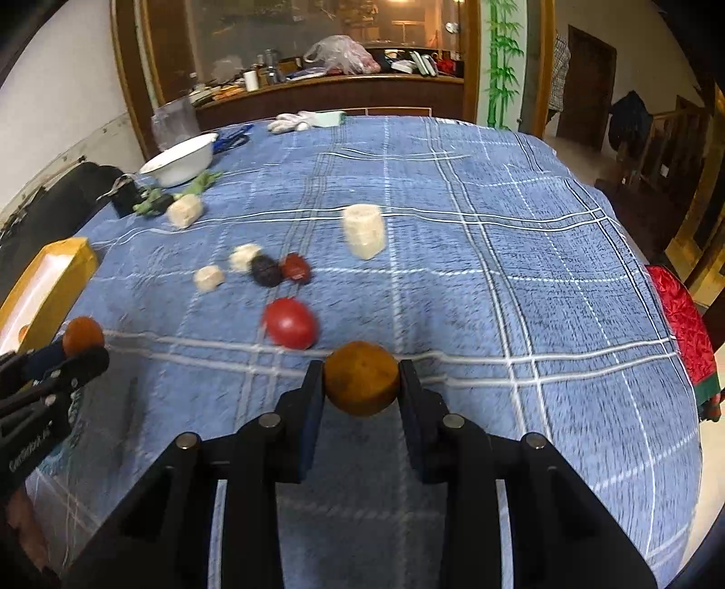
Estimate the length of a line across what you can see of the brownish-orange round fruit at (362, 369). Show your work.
Real size ≈ 3.1 cm
Edges: (362, 340), (362, 417)
Size in the image = 417 - 340 = 77 px
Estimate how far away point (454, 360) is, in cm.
13.8
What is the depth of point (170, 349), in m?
0.152
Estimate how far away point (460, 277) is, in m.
0.175
